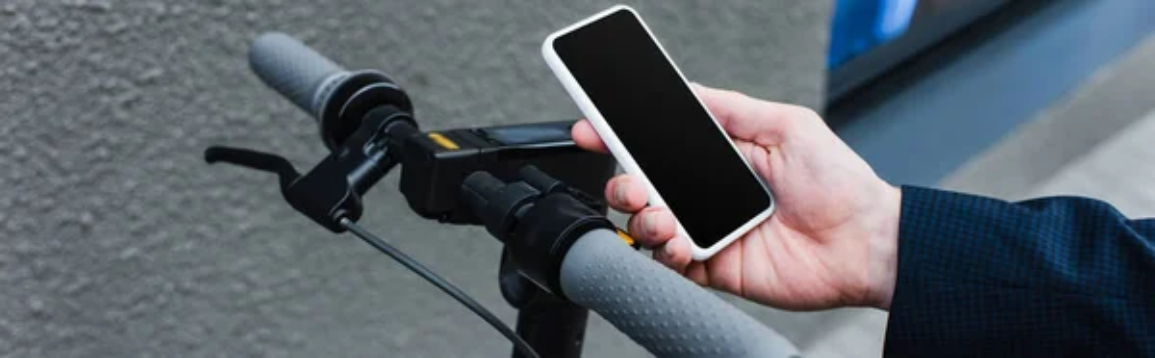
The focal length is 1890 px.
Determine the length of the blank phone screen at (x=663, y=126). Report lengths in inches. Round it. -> Roughly 5 inches.
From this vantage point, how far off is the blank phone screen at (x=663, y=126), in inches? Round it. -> About 40 inches from the camera.
